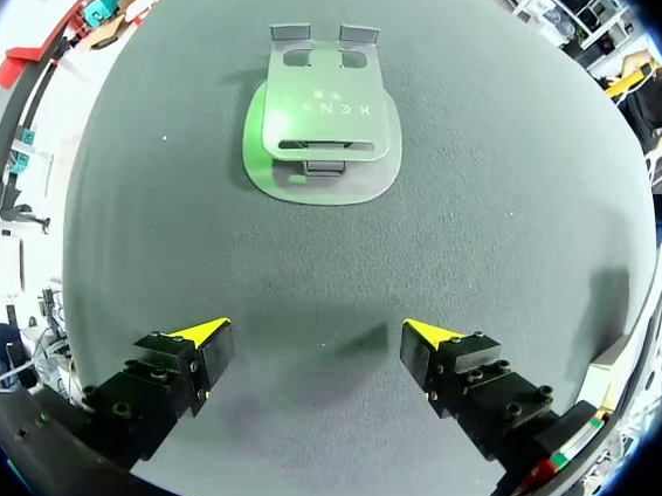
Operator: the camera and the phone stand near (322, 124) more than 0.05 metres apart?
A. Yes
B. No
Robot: A. Yes
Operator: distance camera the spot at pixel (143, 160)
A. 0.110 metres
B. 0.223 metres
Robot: A. 0.110 metres
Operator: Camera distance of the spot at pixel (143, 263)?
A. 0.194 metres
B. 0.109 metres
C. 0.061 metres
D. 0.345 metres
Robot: B. 0.109 metres
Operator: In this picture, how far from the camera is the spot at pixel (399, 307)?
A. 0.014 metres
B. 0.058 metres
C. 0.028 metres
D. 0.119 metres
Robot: D. 0.119 metres
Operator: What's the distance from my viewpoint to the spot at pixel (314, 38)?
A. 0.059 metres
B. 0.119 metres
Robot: B. 0.119 metres
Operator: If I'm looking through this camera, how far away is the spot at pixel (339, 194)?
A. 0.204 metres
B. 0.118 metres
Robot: B. 0.118 metres
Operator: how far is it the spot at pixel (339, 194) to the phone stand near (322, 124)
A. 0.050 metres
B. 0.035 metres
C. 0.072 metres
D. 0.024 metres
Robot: B. 0.035 metres
